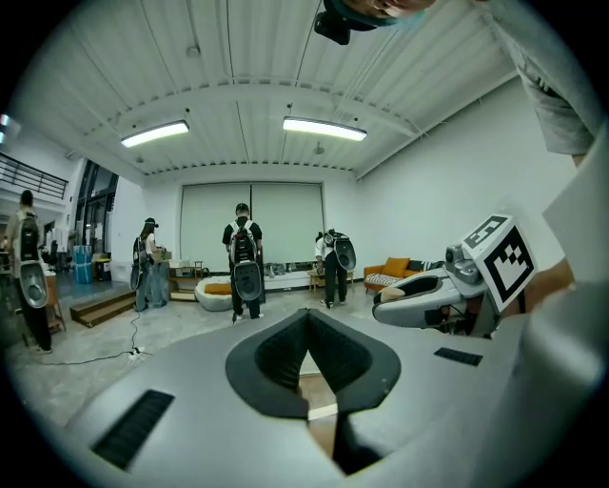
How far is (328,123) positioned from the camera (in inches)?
64.06

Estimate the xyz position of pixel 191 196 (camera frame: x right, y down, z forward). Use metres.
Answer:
(-3.008, -1.208, 3.176)

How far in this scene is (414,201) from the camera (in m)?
2.276

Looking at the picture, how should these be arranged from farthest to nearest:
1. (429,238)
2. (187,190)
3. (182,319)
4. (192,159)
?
(187,190) > (192,159) > (429,238) > (182,319)

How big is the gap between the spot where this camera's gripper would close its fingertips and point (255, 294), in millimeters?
1808

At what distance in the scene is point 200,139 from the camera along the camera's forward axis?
6.625 feet

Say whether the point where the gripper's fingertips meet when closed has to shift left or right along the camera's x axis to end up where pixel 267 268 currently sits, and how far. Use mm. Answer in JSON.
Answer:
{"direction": "left", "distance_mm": 855}

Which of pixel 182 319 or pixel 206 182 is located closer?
pixel 182 319

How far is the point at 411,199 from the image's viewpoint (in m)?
2.333

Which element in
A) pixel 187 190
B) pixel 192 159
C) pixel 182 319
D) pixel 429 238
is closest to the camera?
pixel 182 319

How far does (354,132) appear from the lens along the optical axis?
5.735ft

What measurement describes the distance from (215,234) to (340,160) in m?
3.686

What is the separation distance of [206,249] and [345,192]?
403.4cm

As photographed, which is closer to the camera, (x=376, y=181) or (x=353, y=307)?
(x=353, y=307)

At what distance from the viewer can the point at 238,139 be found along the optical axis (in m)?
2.283

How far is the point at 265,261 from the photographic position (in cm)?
348.8

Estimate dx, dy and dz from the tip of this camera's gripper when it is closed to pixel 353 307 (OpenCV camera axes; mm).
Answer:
(824, 1047, 2088)

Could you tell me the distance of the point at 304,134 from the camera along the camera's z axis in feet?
7.700

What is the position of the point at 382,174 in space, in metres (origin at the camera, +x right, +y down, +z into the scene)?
(1.877, -1.604, 2.999)

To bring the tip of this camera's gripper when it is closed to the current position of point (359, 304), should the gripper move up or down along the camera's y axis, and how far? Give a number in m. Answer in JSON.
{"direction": "down", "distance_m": 1.042}

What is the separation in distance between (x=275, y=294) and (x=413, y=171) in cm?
388.8

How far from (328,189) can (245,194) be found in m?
2.203

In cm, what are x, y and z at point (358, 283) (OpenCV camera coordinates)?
(140.7, 108.2, 347.9)

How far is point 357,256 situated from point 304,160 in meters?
2.884

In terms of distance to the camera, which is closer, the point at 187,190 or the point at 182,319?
the point at 182,319

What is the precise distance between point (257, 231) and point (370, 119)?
2.387 metres

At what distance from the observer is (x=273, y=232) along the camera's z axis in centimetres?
358.0
